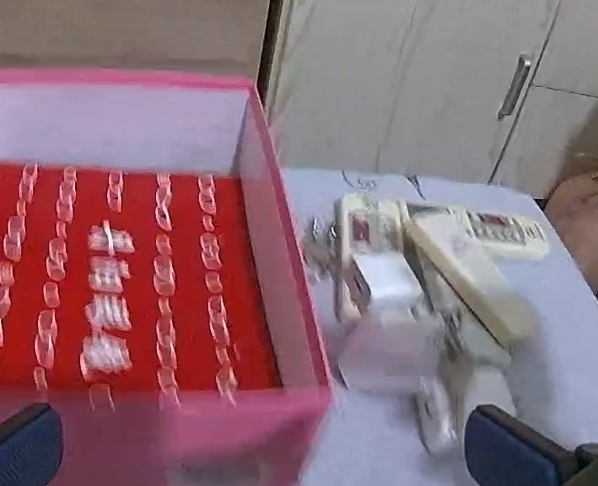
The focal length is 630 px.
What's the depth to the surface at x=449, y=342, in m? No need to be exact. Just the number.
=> 0.39
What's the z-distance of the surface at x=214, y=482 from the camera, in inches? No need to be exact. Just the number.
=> 12
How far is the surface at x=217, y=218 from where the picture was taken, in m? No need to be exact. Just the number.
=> 0.46
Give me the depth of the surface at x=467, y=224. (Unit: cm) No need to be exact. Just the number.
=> 54
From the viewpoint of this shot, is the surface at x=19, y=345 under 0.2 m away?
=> No
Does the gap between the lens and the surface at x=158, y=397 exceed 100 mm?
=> Yes
